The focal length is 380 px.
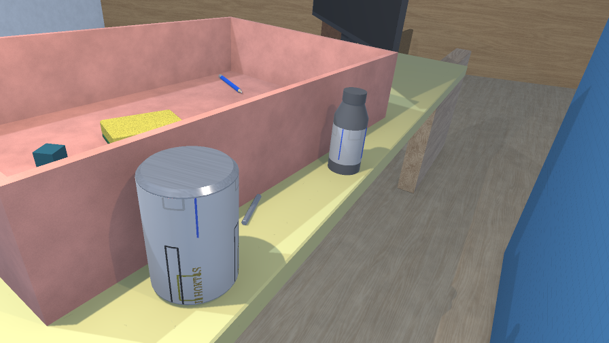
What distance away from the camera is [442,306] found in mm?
1124

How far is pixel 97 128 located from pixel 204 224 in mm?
393

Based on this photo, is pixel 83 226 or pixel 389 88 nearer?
pixel 83 226

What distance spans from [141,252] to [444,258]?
3.864ft

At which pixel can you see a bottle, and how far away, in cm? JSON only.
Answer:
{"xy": [349, 133], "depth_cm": 48.7}

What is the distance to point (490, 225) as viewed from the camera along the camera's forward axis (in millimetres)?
1506

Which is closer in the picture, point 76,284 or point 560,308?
point 76,284

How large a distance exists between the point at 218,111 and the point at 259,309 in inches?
7.22

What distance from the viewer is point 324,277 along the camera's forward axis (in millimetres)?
1186

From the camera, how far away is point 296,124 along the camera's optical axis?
18.58 inches

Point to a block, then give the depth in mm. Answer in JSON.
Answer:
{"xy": [49, 154], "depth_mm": 451}

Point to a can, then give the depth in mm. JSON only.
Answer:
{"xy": [190, 222], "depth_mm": 266}

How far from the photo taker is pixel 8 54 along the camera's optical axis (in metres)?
0.532

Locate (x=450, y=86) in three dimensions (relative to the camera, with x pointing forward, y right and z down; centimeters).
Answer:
(97.7, 37.1, -21.5)

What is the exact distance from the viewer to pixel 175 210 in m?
0.259

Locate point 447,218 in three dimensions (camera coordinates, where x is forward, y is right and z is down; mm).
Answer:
(1526, 569, 185)

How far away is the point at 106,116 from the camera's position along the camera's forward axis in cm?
61.2

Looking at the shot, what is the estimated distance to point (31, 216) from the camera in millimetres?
245

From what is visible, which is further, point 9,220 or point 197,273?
point 197,273

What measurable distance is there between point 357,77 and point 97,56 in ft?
1.406
